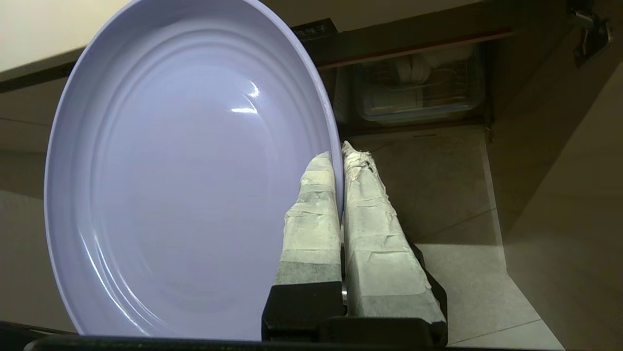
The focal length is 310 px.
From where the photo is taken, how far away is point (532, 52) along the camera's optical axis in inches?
16.59

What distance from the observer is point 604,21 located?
0.818ft

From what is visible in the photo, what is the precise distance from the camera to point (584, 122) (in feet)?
1.01

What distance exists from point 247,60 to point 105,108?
10.1 cm

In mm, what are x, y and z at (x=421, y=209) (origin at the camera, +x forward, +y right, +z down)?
(1032, 355, 109)

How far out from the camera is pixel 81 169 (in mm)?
197

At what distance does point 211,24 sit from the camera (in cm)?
15.9

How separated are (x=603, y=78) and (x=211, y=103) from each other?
0.32 metres

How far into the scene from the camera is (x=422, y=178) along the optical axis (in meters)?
1.03

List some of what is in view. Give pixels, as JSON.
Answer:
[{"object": "clear bin", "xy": [418, 92]}]

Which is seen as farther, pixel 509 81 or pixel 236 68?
pixel 509 81

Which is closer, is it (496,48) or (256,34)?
(256,34)

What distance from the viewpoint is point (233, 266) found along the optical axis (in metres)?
0.16

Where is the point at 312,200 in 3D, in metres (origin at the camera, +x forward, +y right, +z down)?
(0.101, 0.000, 0.008)

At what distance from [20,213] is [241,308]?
3.756ft

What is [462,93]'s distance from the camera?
2.403ft

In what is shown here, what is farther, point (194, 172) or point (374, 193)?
point (194, 172)

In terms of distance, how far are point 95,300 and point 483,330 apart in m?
1.08
